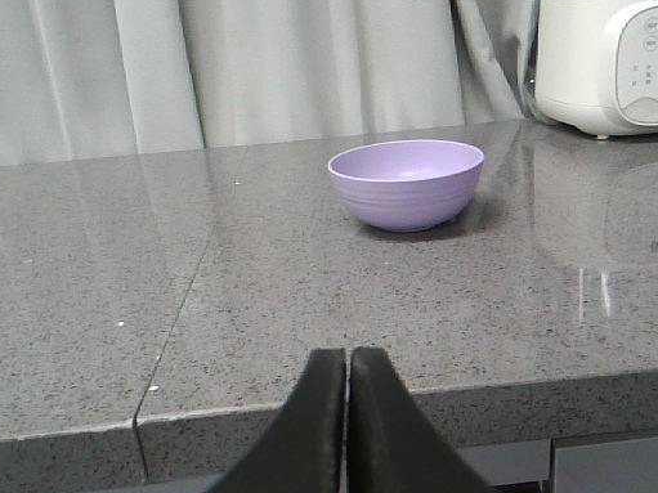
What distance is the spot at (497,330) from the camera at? 15.4 inches.
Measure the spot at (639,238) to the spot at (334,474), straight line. 19.0 inches.
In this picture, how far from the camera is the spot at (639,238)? 19.6 inches.
